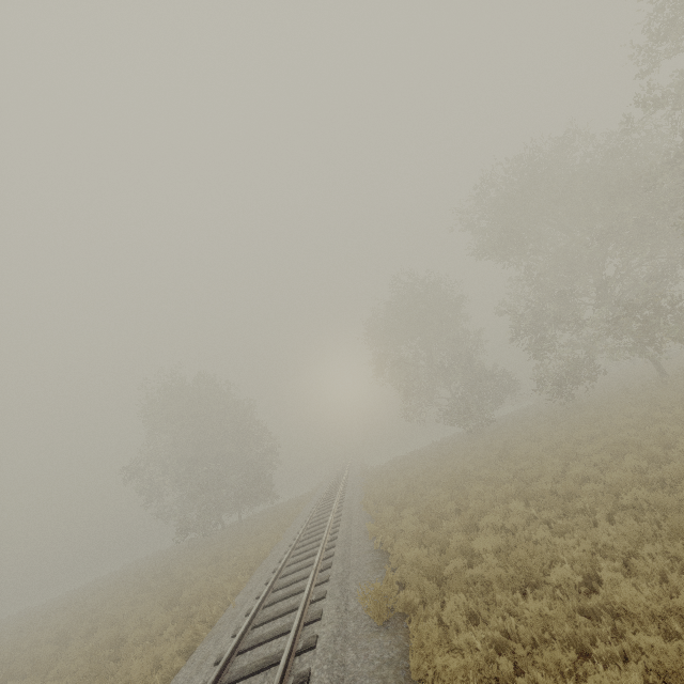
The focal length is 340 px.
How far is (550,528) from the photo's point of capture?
910 centimetres

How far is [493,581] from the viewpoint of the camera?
6727 millimetres

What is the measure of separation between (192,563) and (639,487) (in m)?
25.6

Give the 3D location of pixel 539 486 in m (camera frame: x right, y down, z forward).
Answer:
(6.34, 4.65, 10.99)

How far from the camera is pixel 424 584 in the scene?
300 inches

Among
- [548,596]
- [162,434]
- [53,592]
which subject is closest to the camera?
[548,596]

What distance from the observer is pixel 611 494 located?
8.83 meters

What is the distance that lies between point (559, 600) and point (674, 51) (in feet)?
63.2

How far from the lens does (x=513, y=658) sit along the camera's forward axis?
16.8 feet

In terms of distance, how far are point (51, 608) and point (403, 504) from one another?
110 feet

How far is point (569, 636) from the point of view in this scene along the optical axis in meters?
5.14

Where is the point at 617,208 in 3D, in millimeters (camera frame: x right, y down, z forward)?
(16018, -7745, 19906)

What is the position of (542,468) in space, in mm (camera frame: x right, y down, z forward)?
(7036, 4447, 12008)

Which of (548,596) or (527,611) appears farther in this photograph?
(548,596)

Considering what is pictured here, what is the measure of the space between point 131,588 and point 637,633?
1147 inches

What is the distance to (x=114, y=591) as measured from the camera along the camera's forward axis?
24062 mm

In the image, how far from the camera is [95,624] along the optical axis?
55.9ft

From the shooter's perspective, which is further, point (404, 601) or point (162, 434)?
point (162, 434)

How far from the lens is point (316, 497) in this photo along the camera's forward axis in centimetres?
3177

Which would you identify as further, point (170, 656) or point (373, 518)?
point (373, 518)

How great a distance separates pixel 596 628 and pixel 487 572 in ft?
7.13

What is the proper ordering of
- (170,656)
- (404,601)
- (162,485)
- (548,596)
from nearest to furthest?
1. (548,596)
2. (404,601)
3. (170,656)
4. (162,485)
